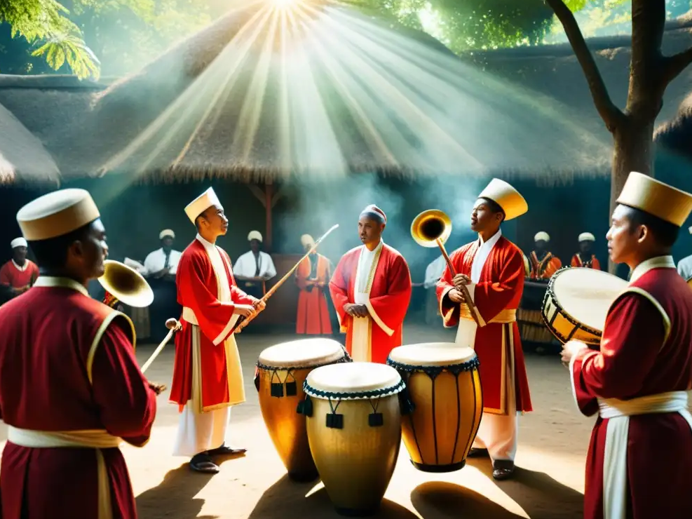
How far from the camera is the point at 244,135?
1216cm

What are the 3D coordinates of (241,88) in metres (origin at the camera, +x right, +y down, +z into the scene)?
(-2.36, -3.87, 13.30)

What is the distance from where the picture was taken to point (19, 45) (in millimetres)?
22588

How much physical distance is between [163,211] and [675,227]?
11.7 metres

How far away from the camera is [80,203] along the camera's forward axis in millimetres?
2192

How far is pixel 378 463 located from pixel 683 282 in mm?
2094

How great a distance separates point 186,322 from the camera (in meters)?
4.65

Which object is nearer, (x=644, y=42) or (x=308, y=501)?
(x=308, y=501)

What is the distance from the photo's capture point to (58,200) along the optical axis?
7.12 ft

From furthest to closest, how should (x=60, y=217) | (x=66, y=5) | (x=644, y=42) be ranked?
(x=66, y=5)
(x=644, y=42)
(x=60, y=217)

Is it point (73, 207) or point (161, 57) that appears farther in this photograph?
point (161, 57)

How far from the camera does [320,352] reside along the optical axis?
4.32m

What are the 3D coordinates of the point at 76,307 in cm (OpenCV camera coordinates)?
(-98, 17, 213)

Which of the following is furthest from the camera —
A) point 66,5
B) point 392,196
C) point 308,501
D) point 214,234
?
point 66,5

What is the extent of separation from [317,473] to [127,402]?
2.68 metres

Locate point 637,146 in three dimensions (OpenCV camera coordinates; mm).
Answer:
(3179, -1227, 6435)

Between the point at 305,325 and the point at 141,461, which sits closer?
the point at 141,461

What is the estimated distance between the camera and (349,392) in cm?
363

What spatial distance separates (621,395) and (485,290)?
2082 mm

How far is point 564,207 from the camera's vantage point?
1325 cm

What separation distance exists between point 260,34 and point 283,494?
12863 millimetres

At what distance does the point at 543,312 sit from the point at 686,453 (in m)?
0.99

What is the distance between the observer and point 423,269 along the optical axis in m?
14.3
